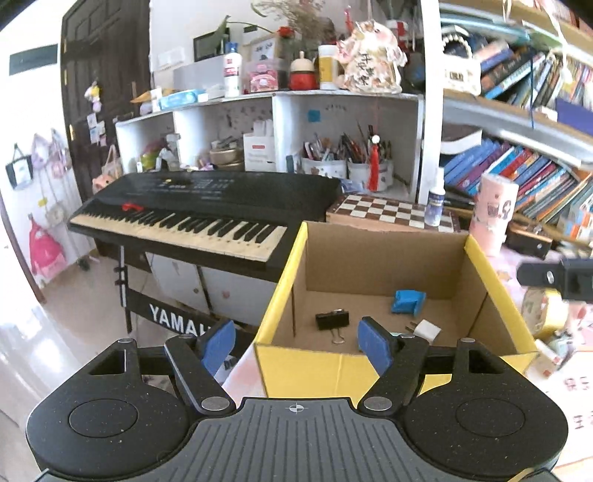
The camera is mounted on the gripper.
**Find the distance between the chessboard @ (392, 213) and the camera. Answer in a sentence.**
From the viewpoint of this photo, the chessboard @ (392, 213) is 55.8 cm away.

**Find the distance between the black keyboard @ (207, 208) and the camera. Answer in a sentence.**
From the viewpoint of this photo, the black keyboard @ (207, 208) is 64.9 cm away.

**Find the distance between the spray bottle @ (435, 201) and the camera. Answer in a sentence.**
From the viewpoint of this photo, the spray bottle @ (435, 201) is 47.7 cm away.

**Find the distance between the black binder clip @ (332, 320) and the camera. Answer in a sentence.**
From the viewpoint of this photo, the black binder clip @ (332, 320) is 34.8 cm away.

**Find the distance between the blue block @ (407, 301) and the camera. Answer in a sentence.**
From the viewpoint of this photo, the blue block @ (407, 301) is 35.5 cm away.

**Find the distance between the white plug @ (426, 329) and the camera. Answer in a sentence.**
From the viewpoint of this photo, the white plug @ (426, 329) is 30.6 cm away.

